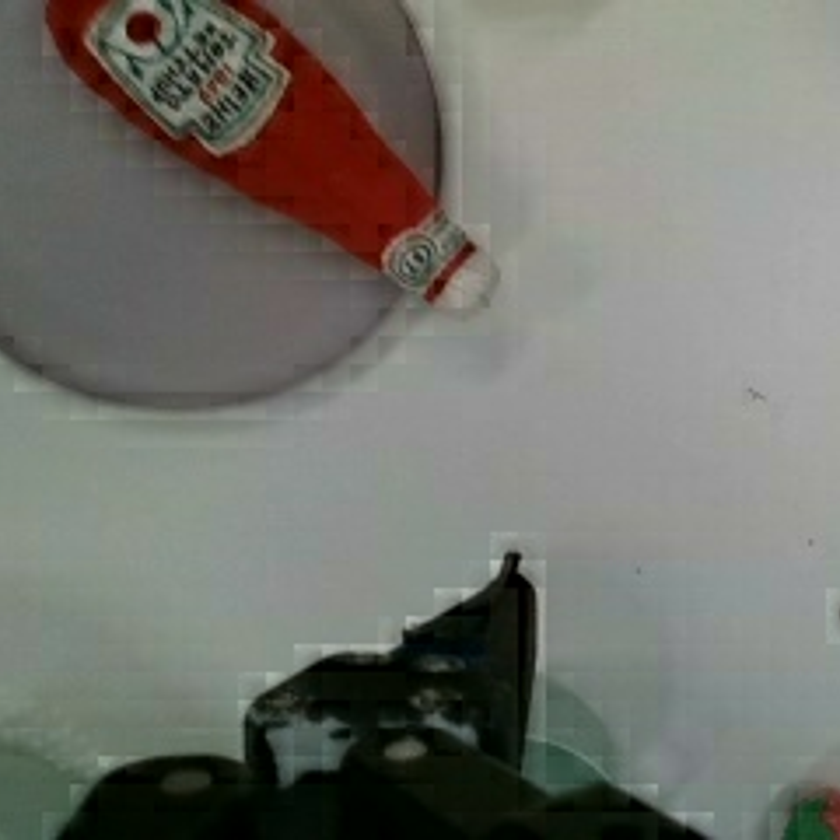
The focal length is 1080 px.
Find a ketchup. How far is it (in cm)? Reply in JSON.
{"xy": [197, 64], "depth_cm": 38.2}
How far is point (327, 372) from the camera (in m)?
0.46
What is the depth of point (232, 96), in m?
0.39
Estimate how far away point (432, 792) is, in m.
0.09
